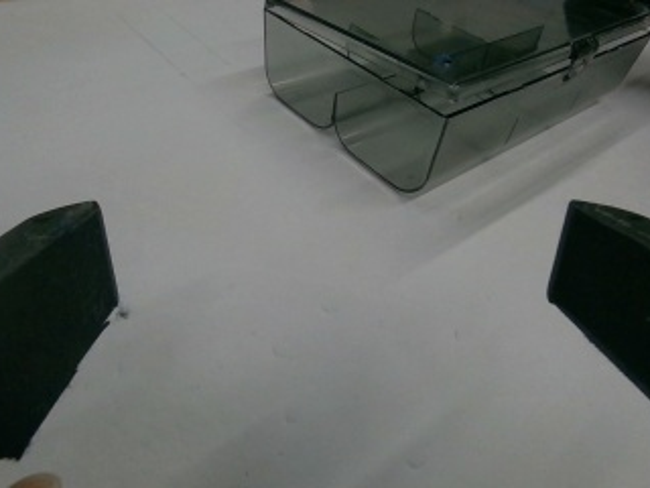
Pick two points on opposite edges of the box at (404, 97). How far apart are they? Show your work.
Physical size ≈ 18.7 cm
Edges: (277, 97), (598, 97)
Size in the image = 598 − 277 = 321 px
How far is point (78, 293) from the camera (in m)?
0.072
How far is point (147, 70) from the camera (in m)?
0.261
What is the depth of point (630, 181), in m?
0.224
